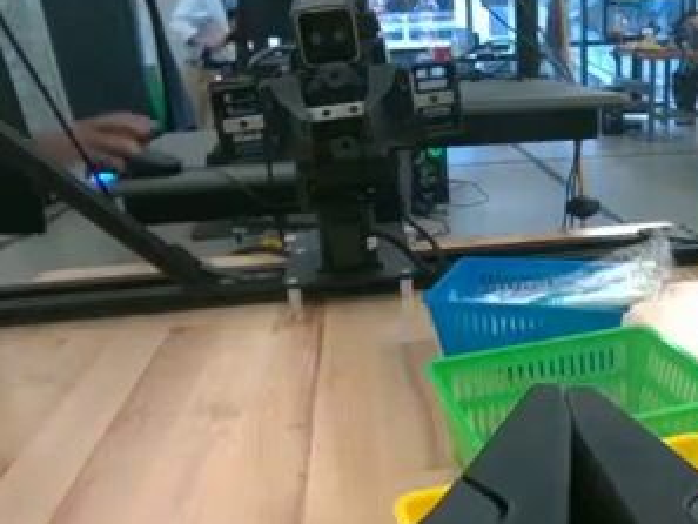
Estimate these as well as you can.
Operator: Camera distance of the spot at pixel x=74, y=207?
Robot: Maybe 74 cm.
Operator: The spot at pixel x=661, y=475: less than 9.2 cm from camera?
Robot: Yes.
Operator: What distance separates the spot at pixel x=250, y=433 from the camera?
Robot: 52 cm, roughly.
